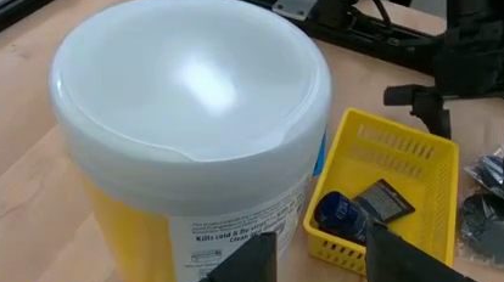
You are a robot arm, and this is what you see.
| the big white tub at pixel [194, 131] L/R of the jaws | Left. |
| tool-frame up/down offset to the big white tub | Up: 2.5 centimetres. |
| remaining stroke from the fingertips to the big white tub | 2.6 centimetres. |
